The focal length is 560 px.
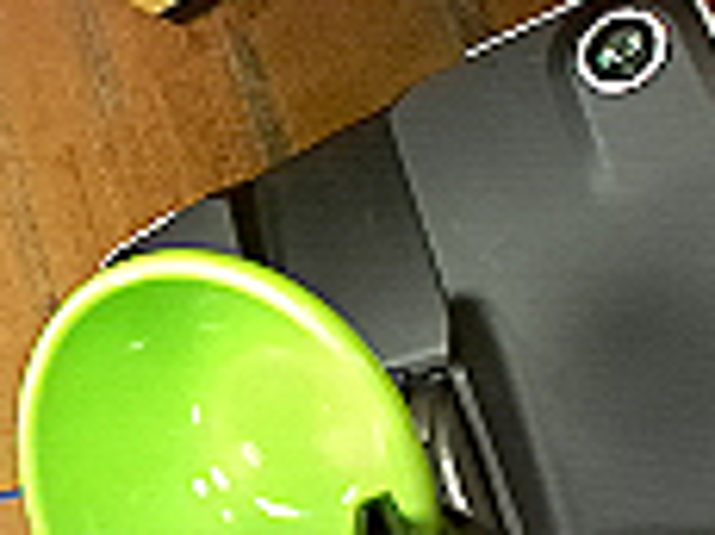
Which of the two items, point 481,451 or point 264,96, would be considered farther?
point 264,96

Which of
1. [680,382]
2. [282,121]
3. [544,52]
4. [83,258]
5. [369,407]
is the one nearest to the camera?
[369,407]

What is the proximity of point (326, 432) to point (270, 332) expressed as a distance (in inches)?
1.19

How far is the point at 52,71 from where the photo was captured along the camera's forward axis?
1.056m

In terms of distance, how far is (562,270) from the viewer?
0.424 metres

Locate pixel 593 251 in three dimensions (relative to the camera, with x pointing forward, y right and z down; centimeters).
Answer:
(41.6, 17.0, -1.1)

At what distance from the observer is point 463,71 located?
46.2 centimetres

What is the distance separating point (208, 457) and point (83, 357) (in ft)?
0.158

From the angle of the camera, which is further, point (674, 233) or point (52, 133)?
point (52, 133)

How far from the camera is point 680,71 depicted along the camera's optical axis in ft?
1.286

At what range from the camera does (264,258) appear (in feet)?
1.936

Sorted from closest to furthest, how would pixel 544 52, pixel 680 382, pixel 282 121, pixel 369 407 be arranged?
1. pixel 369 407
2. pixel 680 382
3. pixel 544 52
4. pixel 282 121

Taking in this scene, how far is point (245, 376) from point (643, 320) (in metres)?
0.335

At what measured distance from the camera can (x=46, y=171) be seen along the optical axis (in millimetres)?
1089

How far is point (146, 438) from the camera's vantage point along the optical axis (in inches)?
6.30

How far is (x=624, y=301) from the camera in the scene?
40.6cm

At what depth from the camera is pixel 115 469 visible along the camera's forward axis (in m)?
0.157

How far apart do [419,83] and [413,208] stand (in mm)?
107

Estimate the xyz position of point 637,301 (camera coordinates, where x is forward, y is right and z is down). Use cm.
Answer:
(40.3, 19.5, 2.4)

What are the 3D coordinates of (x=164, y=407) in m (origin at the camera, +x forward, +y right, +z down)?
(0.160, -0.056, 0.041)

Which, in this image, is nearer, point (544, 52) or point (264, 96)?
point (544, 52)

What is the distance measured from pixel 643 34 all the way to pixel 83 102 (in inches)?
37.80

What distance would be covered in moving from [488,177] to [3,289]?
3.761 feet
